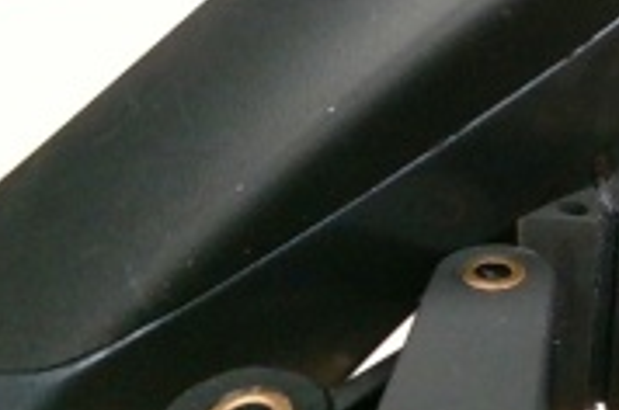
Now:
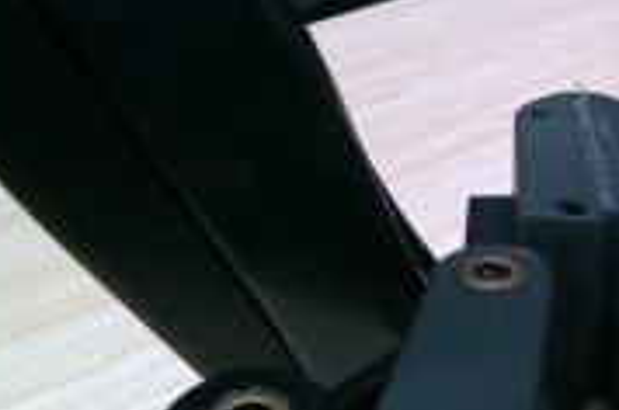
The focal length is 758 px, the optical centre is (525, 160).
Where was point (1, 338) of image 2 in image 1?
out of view
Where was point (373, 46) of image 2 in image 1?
out of view
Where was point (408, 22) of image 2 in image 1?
out of view
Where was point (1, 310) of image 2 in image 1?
out of view
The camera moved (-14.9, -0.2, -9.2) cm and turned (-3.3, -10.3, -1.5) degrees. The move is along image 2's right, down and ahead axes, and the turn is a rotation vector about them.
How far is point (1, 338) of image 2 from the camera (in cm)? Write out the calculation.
Same point in image 1: out of view, so can't triangulate
Estimated depth ≈ 32.0 cm
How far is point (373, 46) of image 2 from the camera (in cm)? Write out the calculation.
Same point in image 1: out of view, so can't triangulate
Estimated depth ≈ 48.4 cm
